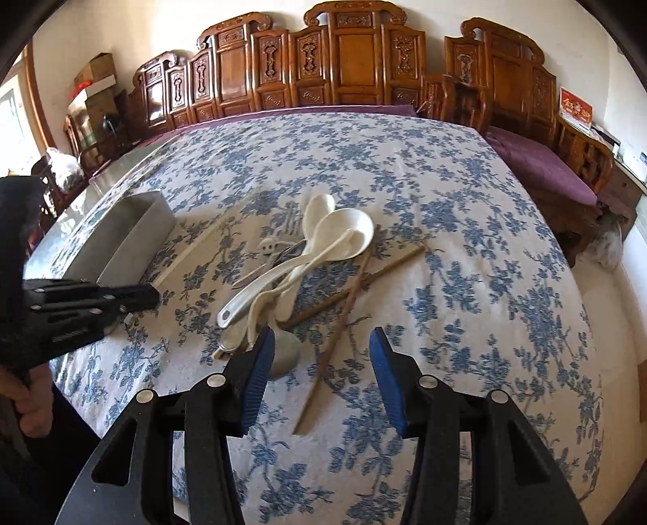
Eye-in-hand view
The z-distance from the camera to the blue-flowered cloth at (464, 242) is 9.7 inches.
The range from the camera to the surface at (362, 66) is 35.9 inches.
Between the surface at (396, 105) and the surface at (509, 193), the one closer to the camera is the surface at (509, 193).
